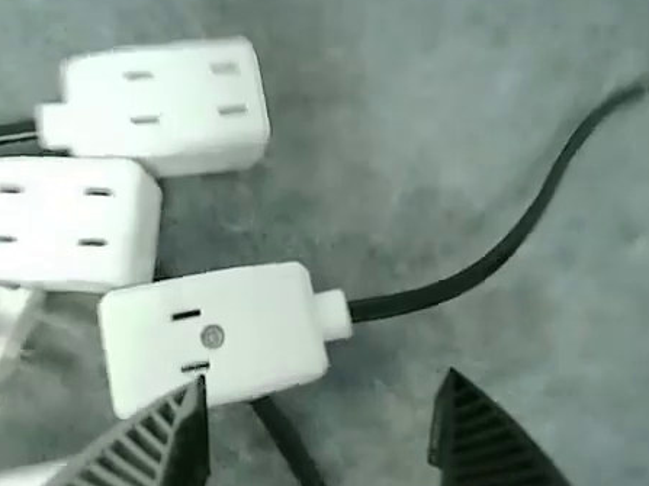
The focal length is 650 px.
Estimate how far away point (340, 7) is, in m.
0.192
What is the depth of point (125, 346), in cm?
14.3
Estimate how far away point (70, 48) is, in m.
0.182
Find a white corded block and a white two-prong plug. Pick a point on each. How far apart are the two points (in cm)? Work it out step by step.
White corded block: at (177, 106), depth ≈ 16.1 cm
White two-prong plug: at (251, 327), depth ≈ 14.6 cm
Offset in the image plane ≈ 5.6 cm
Depth offset = 16.1 − 14.6 = 1.5 cm
Total distance = √(offset in the image plane² + depth offset²) = √(5.6² + 1.5²) = 5.8 cm
